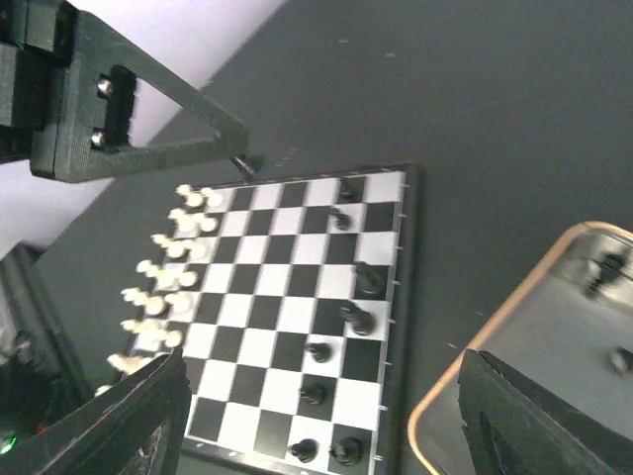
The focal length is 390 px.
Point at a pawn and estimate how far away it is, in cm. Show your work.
Pixel: (307, 449)
Edge pixels: (295, 456), (317, 445)
Size in the image = √((317 - 295)² + (456 - 445)²) = 25 px
Real size ≈ 1.7 cm
Depth = focal length × real size / size in the image = 390 × 1.7 / 25 = 26.5 cm
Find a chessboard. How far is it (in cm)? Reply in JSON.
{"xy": [282, 292], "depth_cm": 35.1}
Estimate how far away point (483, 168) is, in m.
0.347
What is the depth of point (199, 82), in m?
0.686
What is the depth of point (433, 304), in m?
0.309
